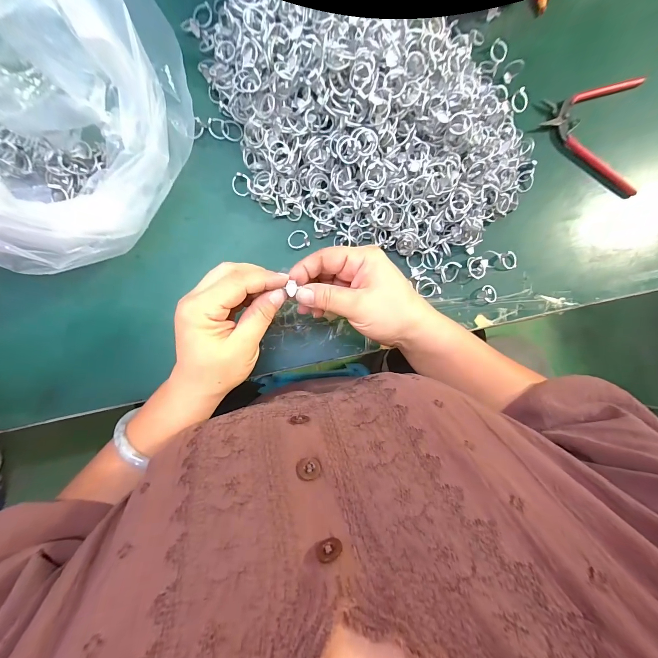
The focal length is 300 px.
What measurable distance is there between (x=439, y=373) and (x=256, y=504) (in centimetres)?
17.9

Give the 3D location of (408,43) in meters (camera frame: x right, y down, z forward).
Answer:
(0.074, -0.262, 0.281)

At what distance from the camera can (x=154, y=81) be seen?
252mm

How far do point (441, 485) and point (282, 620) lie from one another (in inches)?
3.70

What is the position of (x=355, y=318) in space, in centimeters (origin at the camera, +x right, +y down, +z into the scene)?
(2.1, -0.8, 23.3)

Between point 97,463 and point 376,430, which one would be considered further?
point 97,463

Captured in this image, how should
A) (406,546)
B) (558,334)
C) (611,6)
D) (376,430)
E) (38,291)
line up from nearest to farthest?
(406,546) < (376,430) < (38,291) < (611,6) < (558,334)

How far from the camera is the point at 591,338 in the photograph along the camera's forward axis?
3.702ft

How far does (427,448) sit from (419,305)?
0.109 meters

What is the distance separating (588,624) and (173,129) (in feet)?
1.389

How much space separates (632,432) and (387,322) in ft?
0.599

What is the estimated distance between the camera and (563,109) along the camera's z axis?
1.140ft

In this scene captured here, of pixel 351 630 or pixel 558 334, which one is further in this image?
pixel 558 334

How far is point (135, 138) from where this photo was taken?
25.6 centimetres

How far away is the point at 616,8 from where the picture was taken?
1.331ft

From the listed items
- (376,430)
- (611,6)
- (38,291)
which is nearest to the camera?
(376,430)

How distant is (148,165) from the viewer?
0.875 ft

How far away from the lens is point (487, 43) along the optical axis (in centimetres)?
35.4

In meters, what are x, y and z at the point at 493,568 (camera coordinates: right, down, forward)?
(0.071, 0.104, 0.126)

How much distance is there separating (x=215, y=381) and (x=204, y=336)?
0.035 m

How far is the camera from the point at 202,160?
12.77 inches

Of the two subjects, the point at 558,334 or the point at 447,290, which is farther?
the point at 558,334

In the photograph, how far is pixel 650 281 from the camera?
345 millimetres
